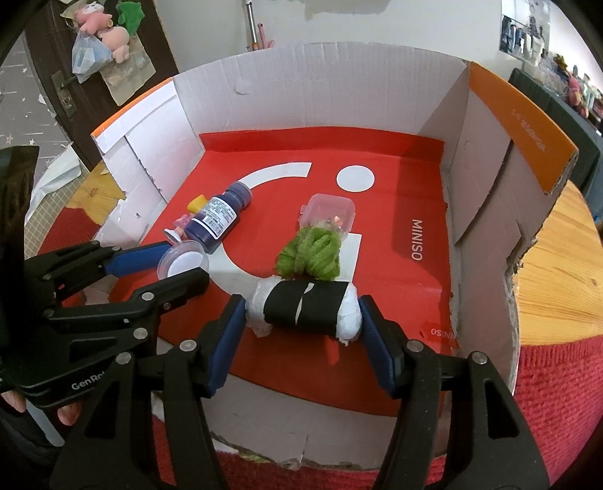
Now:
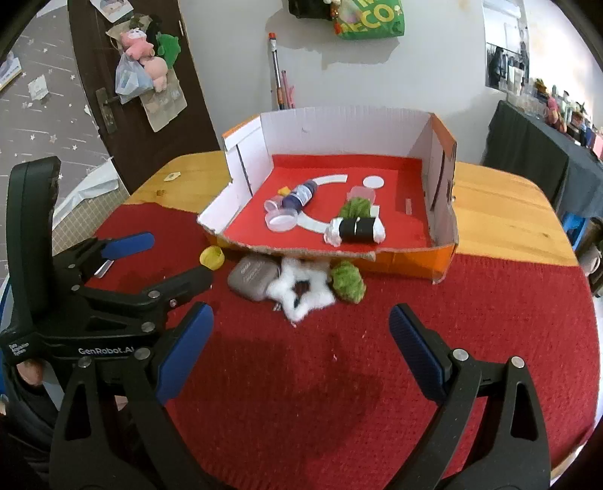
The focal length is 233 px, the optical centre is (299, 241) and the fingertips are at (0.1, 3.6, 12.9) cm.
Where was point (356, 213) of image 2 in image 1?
[308, 269]
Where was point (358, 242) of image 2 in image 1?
[306, 333]
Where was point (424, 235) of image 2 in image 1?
[440, 322]
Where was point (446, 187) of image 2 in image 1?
[508, 234]
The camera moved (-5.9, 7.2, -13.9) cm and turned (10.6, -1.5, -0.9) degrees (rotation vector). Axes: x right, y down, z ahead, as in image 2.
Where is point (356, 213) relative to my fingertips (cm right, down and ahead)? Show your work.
Match in image 1: (308, 269)
Lens distortion: small
Corrected for the turn = (308, 269) rotated by (-10.6, 1.5, 0.9) degrees = (314, 315)
Parallax in y = 315 - 213 = 102 px
Pixels from centre = 315 - 241 = 74 px
Depth = (focal length × move down - pixels from centre × move ahead) / parallax = (233 × 7.2 - 74 × (-13.9)) / 102 = (1677.6 - (-1028.6)) / 102 = 2706.2 / 102 = 26.5 cm
Right of the camera ≈ 6.7 cm
Down from the camera ≈ -3.2 cm
From the fingertips = (right, down, depth) - fingertips = (6.7, -3.2, 26.5) - (0.1, 3.6, 12.9) = (6.6, -6.8, 13.6) cm
Between the fingers? no
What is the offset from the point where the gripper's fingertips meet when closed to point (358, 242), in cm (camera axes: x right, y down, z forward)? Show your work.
Match in image 1: (306, 333)
Lens distortion: small
Corrected for the turn = (306, 333) rotated by (-10.6, 1.5, 0.9) degrees = (311, 388)
Parallax in y = 388 - 242 = 146 px
Pixels from centre = 388 - 241 = 147 px
Depth = (focal length × move down - pixels from centre × move ahead) / parallax = (233 × 7.2 - 147 × (-13.9)) / 146 = (1677.6 - (-2043.3)) / 146 = 3720.9 / 146 = 25.5 cm
Right of the camera ≈ 6.7 cm
Down from the camera ≈ 0.2 cm
From the fingertips = (right, down, depth) - fingertips = (6.7, 0.2, 25.5) - (0.1, 3.6, 12.9) = (6.6, -3.4, 12.6) cm
Between the fingers? no
